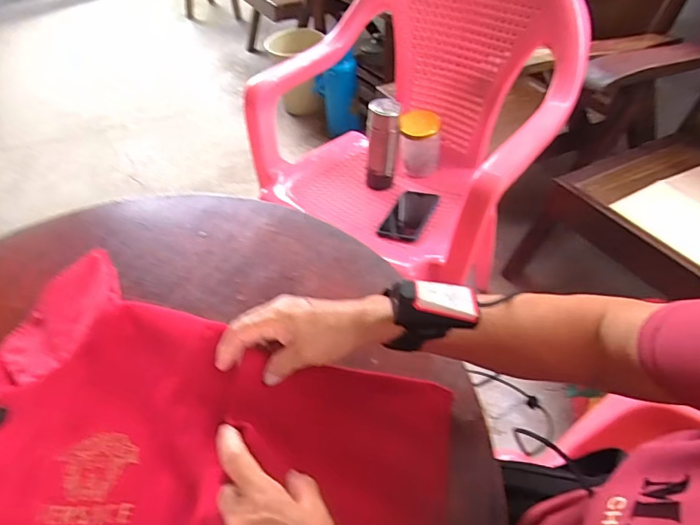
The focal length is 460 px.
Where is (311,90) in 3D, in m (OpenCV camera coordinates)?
(-0.130, -0.579, 1.524)

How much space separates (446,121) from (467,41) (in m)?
0.154

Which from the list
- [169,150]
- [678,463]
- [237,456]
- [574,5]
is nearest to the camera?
[678,463]

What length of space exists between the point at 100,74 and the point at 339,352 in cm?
192.4

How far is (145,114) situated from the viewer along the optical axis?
5.657ft

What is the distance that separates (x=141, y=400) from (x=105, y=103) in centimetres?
166.2

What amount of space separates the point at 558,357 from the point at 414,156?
627 millimetres

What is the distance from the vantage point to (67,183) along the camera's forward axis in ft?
5.037

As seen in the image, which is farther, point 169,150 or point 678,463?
point 169,150

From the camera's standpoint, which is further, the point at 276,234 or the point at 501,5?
the point at 501,5

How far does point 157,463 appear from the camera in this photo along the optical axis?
1.414ft

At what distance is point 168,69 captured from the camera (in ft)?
6.262

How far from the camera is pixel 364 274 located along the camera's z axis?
1.924 feet

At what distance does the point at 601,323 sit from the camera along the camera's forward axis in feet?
1.236

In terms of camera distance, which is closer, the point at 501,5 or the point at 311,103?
the point at 501,5

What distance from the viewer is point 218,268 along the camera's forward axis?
60.3 cm

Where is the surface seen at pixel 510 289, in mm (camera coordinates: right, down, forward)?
(412, 68, 1200)

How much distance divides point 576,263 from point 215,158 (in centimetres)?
118.0

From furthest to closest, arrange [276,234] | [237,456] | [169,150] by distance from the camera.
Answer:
[169,150], [276,234], [237,456]

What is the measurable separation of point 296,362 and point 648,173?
3.152 feet

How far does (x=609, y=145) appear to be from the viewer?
104.1 centimetres

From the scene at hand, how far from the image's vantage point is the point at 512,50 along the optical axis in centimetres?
82.0

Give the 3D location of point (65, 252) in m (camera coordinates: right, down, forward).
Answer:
(-0.399, -0.014, 0.632)
